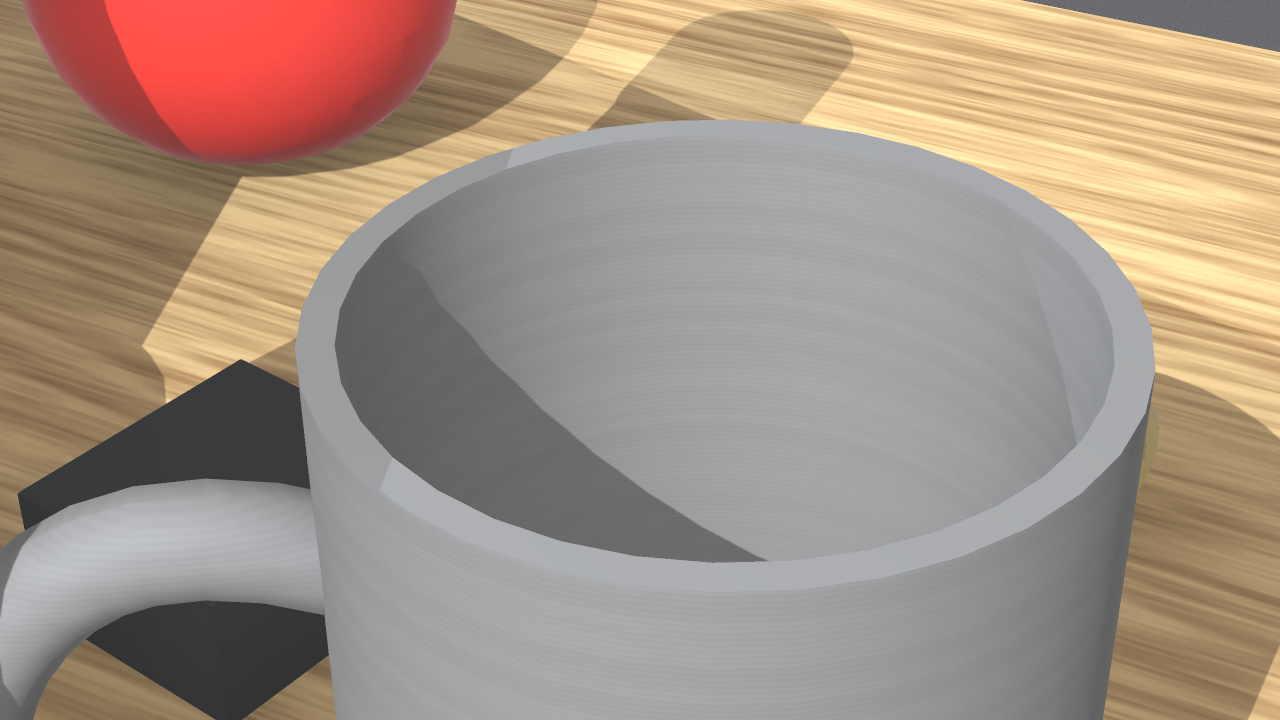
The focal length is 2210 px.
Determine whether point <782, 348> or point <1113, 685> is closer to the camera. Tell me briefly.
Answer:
Point <782, 348> is nearer the lens.
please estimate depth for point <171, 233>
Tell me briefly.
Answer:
Maybe 384 mm.
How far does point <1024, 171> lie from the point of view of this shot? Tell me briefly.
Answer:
Its depth is about 401 mm.
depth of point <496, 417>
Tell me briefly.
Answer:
Close to 204 mm.
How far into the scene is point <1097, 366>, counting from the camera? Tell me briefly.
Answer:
Approximately 175 mm.
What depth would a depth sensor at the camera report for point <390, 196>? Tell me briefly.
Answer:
The camera is 394 mm from point <390, 196>.
